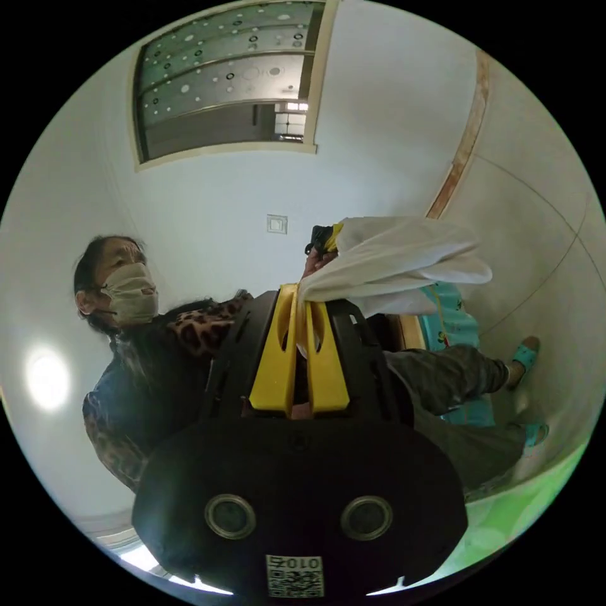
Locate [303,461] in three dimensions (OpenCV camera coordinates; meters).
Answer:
(0.001, 0.044, 0.040)

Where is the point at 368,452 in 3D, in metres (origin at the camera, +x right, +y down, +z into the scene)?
(0.020, 0.044, 0.041)

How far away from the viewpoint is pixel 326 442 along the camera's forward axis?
0.145 ft

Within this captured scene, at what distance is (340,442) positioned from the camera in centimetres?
4.4

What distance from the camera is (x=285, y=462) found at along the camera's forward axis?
0.129 ft

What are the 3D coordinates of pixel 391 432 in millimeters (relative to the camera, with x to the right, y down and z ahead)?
(29, 40, 45)

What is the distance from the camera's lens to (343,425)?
0.159ft

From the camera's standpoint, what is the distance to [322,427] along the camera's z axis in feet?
0.158

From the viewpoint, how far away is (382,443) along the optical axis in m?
0.042

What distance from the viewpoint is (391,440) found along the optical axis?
4.3 centimetres

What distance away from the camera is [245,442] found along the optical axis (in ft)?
0.142

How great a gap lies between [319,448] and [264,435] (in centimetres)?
1.7

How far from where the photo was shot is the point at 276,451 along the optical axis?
0.042 meters
